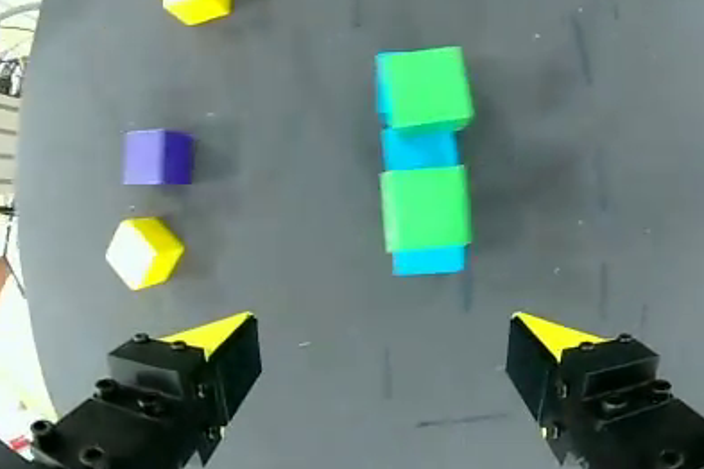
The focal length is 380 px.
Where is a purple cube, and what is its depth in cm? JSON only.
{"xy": [160, 154], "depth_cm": 17.4}
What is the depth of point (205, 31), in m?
0.205
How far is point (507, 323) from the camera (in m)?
0.191
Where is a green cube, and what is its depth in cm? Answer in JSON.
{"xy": [423, 199], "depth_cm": 13.8}
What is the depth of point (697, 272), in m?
0.184
